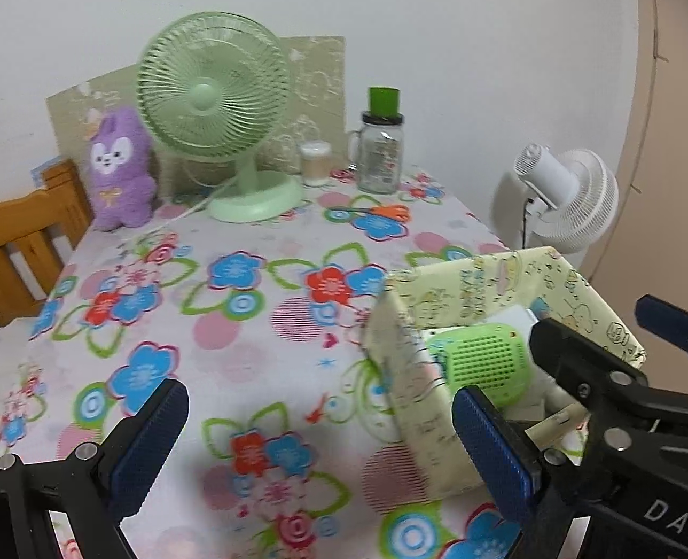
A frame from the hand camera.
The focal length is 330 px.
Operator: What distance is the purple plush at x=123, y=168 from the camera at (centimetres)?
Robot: 44.2 centimetres
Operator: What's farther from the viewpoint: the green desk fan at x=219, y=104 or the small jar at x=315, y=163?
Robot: The small jar
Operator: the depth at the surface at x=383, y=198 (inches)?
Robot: 22.1 inches
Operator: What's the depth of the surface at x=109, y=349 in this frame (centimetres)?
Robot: 29.5 centimetres
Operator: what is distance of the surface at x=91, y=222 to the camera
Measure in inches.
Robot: 20.8 inches
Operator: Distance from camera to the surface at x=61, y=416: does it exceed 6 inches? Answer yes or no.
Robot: Yes
